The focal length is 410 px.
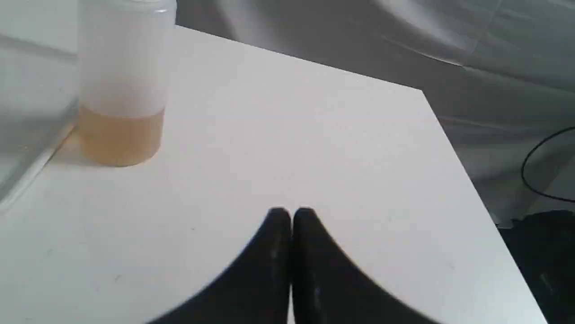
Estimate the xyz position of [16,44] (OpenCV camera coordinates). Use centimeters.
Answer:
(-31.4, -10.6, 47.0)

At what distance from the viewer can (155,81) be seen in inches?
13.39

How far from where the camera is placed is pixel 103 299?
267 millimetres

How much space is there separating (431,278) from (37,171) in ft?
1.127

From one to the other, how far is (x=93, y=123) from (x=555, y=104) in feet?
4.114

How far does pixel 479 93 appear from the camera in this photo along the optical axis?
1.189 meters

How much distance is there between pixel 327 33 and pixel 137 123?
0.849 meters

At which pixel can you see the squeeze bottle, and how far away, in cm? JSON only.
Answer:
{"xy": [123, 85], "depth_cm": 32.2}

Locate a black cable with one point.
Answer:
[523,171]

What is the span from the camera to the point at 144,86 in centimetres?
33.3

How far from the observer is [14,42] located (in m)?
0.472

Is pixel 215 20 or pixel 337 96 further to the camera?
pixel 215 20

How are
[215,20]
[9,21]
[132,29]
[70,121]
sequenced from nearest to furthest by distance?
1. [132,29]
2. [70,121]
3. [9,21]
4. [215,20]

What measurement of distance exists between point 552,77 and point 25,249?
1272 mm

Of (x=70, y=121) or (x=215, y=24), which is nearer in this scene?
(x=70, y=121)

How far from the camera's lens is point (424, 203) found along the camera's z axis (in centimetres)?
44.5

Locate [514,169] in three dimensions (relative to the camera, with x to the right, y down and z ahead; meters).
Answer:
(0.718, 0.103, 1.329)

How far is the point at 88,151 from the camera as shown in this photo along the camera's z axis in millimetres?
360

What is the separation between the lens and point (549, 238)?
1011 mm
